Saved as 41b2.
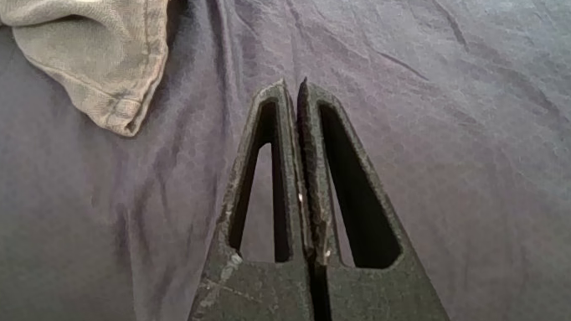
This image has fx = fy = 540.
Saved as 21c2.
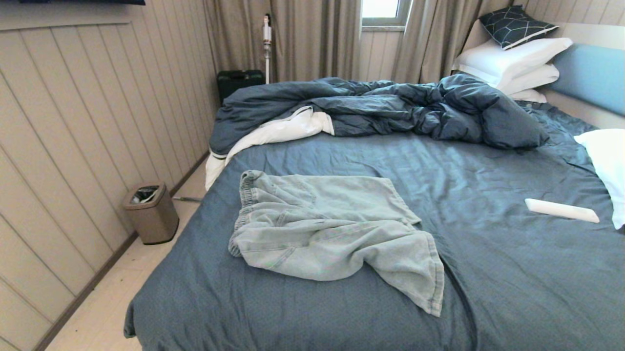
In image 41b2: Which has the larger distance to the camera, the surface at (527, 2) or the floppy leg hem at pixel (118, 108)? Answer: the surface at (527, 2)
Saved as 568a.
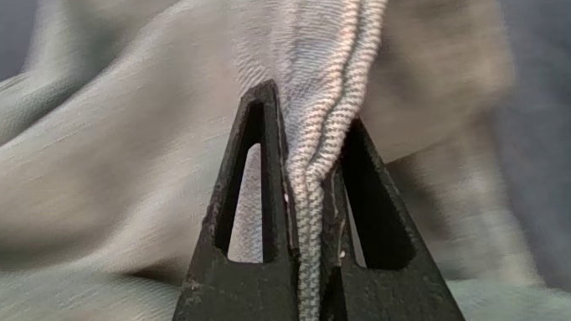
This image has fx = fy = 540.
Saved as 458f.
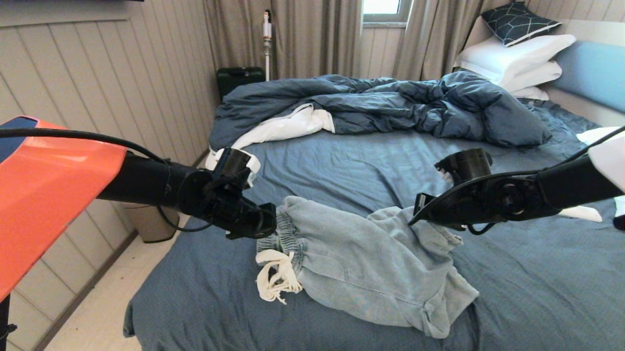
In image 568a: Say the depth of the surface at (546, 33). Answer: 19.1 centimetres
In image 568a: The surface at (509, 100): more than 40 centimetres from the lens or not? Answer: no
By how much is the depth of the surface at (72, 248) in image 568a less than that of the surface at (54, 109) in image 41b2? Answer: 19.9 centimetres
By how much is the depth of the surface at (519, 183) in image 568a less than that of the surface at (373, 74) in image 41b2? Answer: 19.5 centimetres
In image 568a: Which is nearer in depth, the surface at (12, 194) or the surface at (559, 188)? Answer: the surface at (12, 194)
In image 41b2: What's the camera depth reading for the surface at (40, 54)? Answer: 38.1 centimetres
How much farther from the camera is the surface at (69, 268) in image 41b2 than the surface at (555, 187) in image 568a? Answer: 16.4 centimetres
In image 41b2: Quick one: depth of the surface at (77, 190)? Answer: 34.7 centimetres
